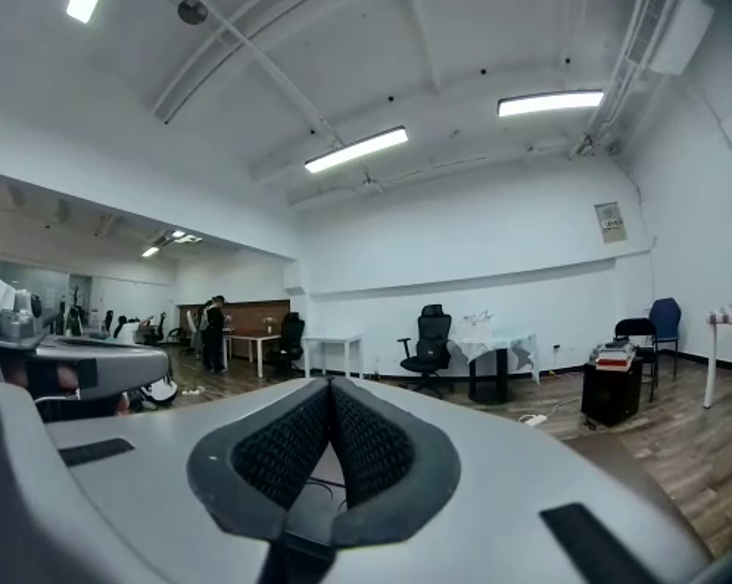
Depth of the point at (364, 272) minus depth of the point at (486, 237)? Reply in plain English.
The difference in camera distance, the point at (364, 272) minus the point at (486, 237), is 2.3 feet.
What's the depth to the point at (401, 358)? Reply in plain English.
By my estimate, the point at (401, 358) is 12.1 feet from the camera.
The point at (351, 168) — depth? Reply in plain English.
The point at (351, 168) has a depth from the camera of 11.1 feet.
